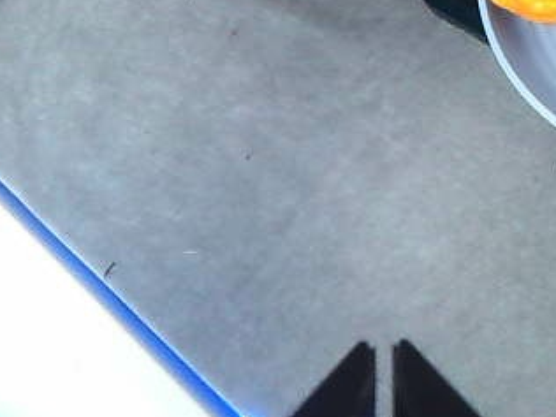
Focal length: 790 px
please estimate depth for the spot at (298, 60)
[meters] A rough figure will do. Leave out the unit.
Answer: 0.40
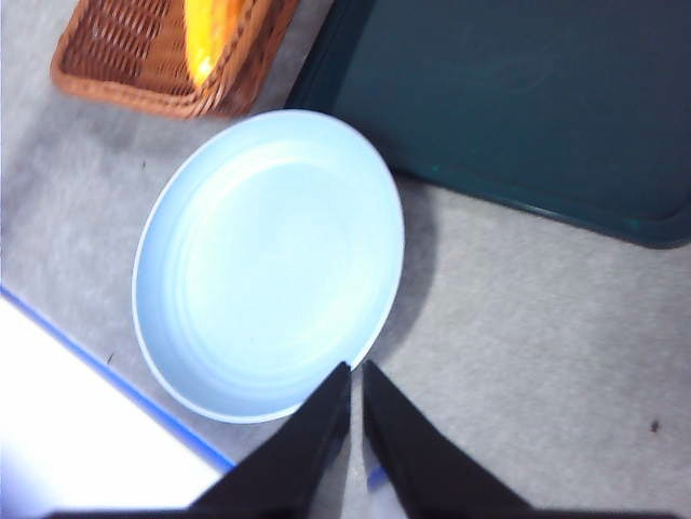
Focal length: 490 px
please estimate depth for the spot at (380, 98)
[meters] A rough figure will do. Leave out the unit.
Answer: 0.33
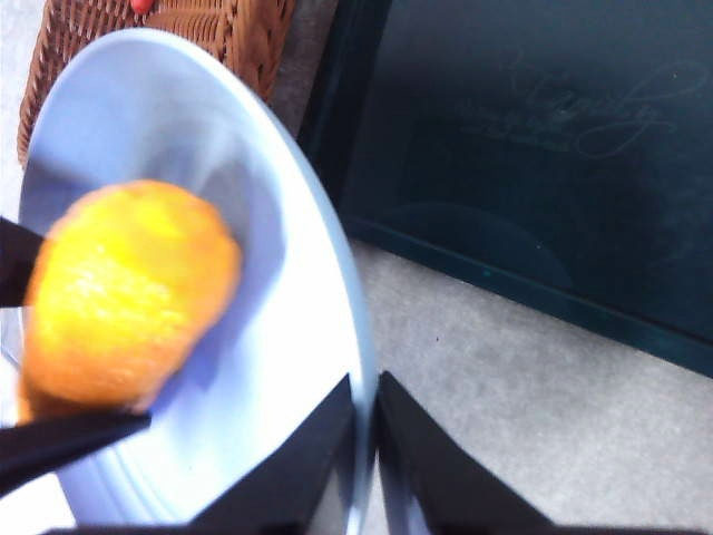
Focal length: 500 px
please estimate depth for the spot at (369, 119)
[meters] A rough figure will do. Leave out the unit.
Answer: 0.27
